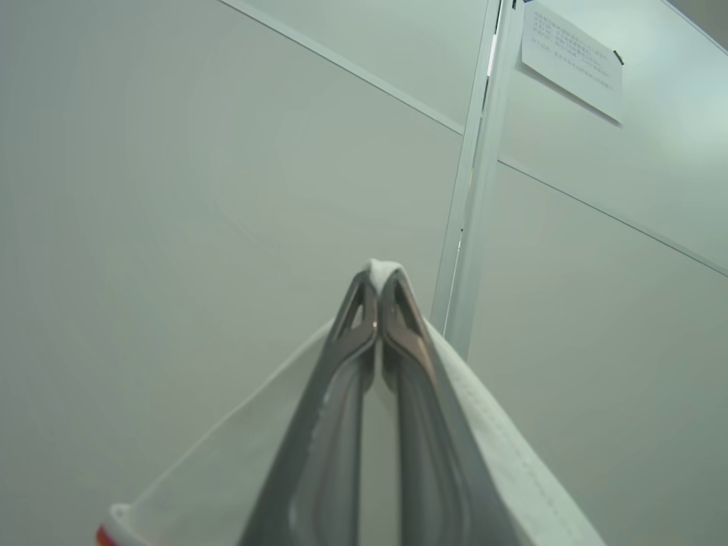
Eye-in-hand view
Range to the pale wall at <108, 189> in cm? Tell me briefly.
Answer:
Depth: 39.0cm.
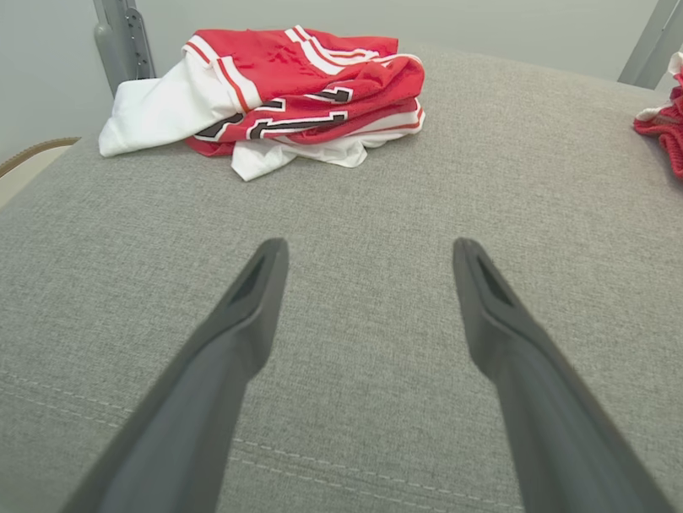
Range to point <165, 298> in cm? Tell me briefly.
Answer:
Depth: 21.6cm.
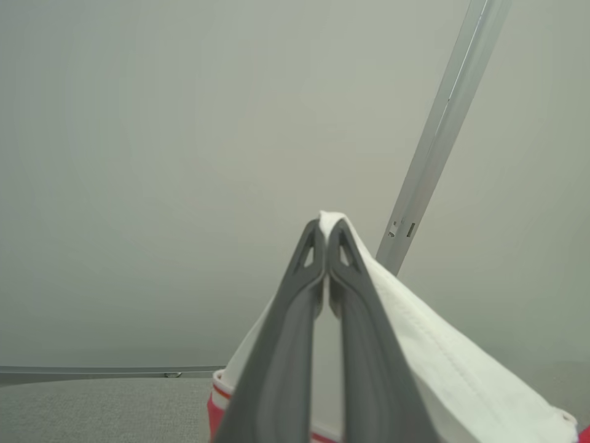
Range to point <520, 252> in cm? Tell me briefly.
Answer:
Depth: 72.5cm.
